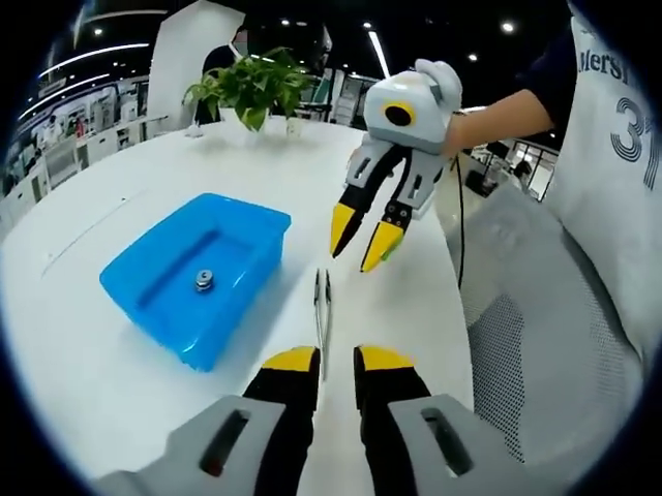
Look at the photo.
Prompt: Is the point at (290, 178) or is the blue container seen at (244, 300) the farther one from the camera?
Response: point at (290, 178)

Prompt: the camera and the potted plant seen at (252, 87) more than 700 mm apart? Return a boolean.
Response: False

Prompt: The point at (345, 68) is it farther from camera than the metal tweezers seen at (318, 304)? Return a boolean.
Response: True

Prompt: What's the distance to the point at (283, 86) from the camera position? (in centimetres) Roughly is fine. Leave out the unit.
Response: 49

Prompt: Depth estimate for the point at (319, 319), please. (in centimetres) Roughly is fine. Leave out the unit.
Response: 19

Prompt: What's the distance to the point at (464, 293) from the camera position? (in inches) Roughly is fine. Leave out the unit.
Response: 11

